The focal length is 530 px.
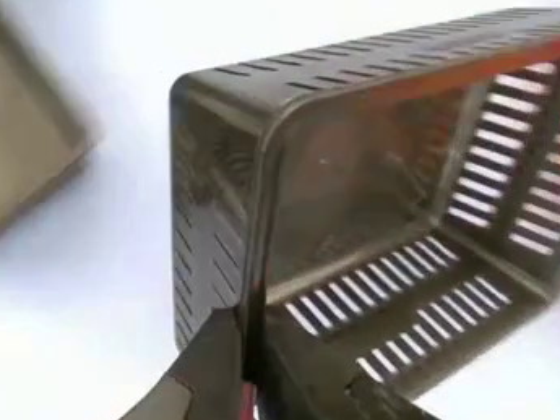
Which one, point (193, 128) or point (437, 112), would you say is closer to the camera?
point (193, 128)

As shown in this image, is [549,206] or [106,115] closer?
[549,206]

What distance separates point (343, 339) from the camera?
17.3 centimetres

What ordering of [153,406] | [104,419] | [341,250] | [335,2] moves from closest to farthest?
1. [153,406]
2. [341,250]
3. [104,419]
4. [335,2]

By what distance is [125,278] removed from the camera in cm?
26.5

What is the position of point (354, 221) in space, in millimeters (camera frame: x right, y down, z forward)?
(25, 4, 193)

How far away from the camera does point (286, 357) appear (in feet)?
0.262

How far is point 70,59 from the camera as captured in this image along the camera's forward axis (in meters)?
0.283

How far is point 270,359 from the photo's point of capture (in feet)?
0.273

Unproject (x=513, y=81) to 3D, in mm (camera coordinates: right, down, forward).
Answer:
(79, -44, 200)

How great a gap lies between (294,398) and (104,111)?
9.61 inches

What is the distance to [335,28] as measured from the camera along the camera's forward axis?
296mm

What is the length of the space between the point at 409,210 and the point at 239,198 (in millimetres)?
129

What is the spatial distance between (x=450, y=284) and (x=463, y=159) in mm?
48

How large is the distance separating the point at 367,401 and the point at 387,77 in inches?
2.33

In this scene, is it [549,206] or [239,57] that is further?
[239,57]

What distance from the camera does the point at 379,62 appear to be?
0.116 meters

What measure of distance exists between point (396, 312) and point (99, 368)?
0.514ft

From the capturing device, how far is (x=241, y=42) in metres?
0.291

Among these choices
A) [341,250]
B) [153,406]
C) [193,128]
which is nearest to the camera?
[153,406]

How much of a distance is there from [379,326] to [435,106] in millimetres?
80

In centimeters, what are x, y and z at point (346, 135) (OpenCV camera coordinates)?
(2.0, -2.3, 17.1)

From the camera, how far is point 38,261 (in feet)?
0.863
